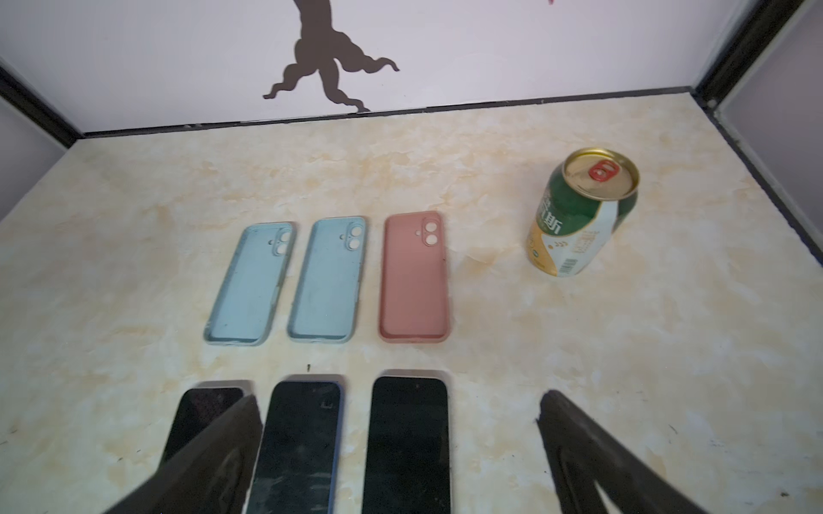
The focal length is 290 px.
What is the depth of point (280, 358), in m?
0.30
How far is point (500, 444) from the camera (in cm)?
24.0
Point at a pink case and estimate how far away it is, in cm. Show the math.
Pixel: (414, 277)
Opposite edges: (414, 212), (414, 342)
Size in the image = 342 − 212 = 130 px
Physical size ≈ 15.3 cm
Depth = focal length × physical size ÷ size in the image = 290 × 15.3 ÷ 130 = 34.1 cm
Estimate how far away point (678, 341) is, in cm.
26.2
